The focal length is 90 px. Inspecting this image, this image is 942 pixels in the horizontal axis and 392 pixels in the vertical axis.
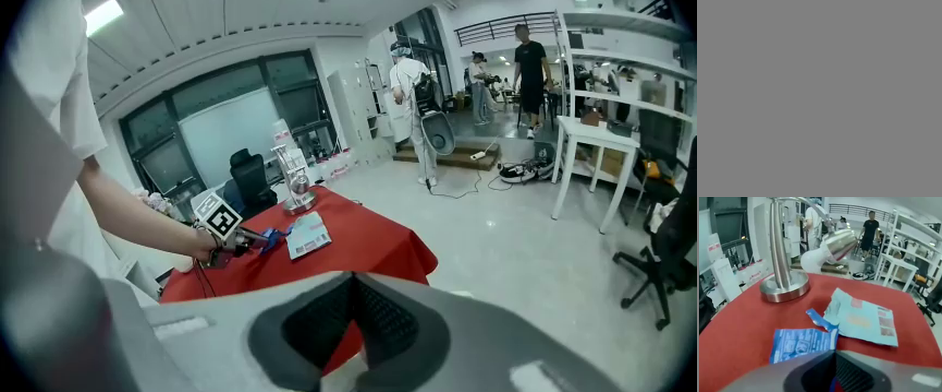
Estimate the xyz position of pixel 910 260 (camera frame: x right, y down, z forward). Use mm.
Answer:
(1734, -754, 1223)

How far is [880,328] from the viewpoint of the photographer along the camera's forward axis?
5.40 inches

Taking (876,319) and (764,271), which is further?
(764,271)

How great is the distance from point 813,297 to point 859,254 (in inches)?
163.91

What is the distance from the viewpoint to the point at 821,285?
0.290 meters

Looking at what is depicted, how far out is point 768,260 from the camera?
7.078 feet

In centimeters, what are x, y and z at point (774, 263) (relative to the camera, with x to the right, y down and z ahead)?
(-12.0, -8.1, 22.0)

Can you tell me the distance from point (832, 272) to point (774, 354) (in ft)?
8.230

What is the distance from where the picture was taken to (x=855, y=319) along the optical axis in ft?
0.518

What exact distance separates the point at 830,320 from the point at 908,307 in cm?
25.0

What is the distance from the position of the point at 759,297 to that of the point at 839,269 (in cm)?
240.6

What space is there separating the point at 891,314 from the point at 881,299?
0.231 feet

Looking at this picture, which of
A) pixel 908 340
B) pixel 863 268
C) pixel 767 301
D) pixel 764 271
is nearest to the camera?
pixel 908 340

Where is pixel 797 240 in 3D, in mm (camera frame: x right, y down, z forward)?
(-782, -1784, 2798)

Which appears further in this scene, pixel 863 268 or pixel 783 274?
pixel 863 268

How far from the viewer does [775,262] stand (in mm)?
218

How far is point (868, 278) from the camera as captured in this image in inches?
85.34

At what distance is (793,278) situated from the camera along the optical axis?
26.8 cm

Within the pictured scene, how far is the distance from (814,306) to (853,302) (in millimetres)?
96

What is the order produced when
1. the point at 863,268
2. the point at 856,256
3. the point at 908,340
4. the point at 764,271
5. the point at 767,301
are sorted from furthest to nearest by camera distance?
1. the point at 856,256
2. the point at 863,268
3. the point at 764,271
4. the point at 767,301
5. the point at 908,340

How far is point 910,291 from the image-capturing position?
1.789 metres

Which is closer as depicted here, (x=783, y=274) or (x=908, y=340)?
(x=908, y=340)

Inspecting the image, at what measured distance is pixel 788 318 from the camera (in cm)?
17.9
